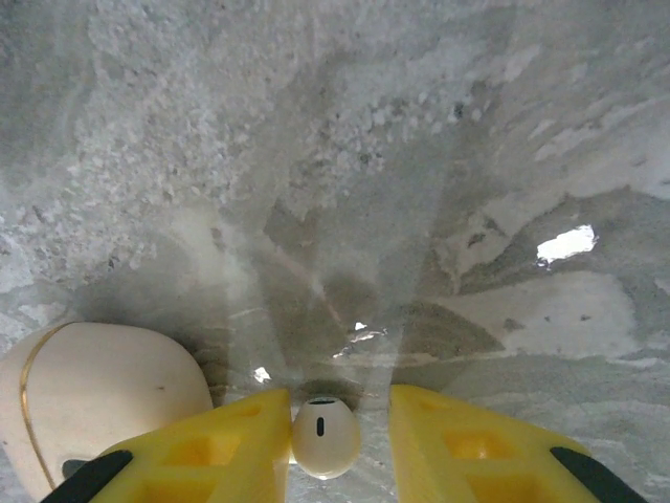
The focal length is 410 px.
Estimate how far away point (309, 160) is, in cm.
7.3
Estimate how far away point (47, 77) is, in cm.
7.4
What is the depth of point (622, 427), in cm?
8.7
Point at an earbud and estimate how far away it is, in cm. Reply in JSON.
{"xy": [327, 430], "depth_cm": 8.8}
